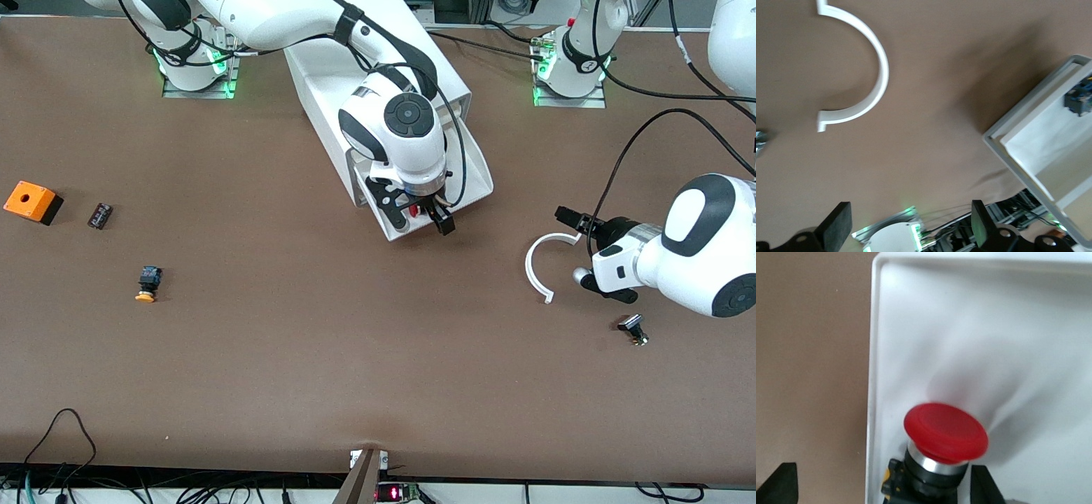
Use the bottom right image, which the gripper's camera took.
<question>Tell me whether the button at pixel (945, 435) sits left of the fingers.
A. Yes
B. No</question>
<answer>B</answer>
